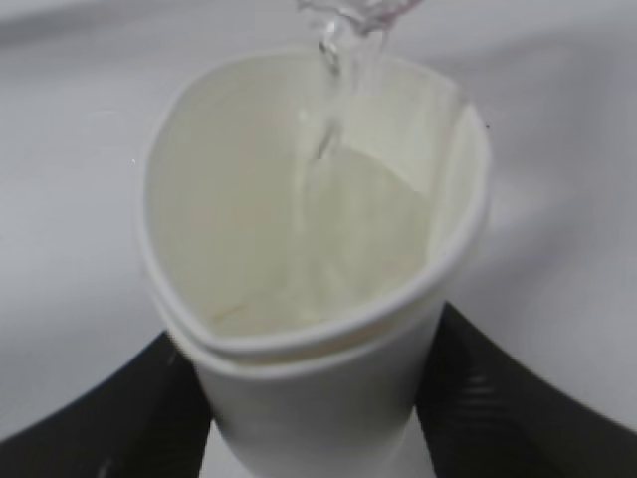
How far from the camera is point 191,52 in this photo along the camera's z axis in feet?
1.199

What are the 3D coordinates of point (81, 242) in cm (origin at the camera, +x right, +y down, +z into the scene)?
(-12.1, 1.1, 24.9)

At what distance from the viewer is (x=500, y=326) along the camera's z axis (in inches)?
7.99

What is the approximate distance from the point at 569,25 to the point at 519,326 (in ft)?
0.848

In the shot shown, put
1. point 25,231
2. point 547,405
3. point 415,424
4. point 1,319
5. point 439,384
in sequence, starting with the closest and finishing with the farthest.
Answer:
point 547,405
point 439,384
point 415,424
point 1,319
point 25,231

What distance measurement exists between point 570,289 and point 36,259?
0.250 meters

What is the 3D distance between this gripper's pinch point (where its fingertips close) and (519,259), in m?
0.139

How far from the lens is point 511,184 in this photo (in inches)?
10.07

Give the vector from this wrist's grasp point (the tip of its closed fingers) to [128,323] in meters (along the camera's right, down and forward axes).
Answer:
(-0.083, 0.019, 0.095)

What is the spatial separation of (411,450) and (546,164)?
0.169 metres

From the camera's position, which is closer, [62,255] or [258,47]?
[62,255]

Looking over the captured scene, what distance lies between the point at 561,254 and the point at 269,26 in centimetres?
27.6

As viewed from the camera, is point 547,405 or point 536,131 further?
point 536,131

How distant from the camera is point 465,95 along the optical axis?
305mm

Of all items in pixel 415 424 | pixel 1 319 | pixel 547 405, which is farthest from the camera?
pixel 1 319

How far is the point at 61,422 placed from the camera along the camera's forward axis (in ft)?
0.225

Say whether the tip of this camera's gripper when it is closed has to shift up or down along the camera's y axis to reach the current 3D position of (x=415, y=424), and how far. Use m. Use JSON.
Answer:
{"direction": "down", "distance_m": 0.048}

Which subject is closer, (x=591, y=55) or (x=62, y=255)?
(x=62, y=255)

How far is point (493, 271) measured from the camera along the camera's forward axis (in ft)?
0.726

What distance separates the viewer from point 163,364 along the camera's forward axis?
0.085m

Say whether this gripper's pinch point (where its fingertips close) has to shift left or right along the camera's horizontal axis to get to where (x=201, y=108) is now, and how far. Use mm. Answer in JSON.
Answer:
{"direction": "left", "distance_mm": 23}

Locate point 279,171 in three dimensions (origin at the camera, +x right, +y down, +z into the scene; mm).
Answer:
(-10, -12, 120)

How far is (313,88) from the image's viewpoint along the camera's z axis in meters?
0.108

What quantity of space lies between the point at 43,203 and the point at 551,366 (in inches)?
10.30

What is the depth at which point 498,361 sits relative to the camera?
0.282ft

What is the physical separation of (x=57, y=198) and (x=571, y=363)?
0.264 m

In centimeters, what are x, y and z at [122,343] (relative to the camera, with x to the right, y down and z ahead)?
(-8.4, 5.2, 20.9)
